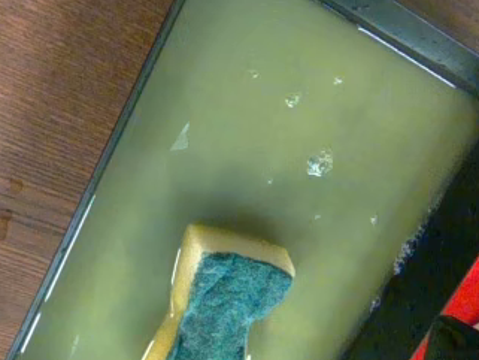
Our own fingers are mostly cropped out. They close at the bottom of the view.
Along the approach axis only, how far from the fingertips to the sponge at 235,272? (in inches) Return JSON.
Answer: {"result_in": 4.6}
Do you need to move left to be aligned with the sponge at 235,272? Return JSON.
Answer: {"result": false}
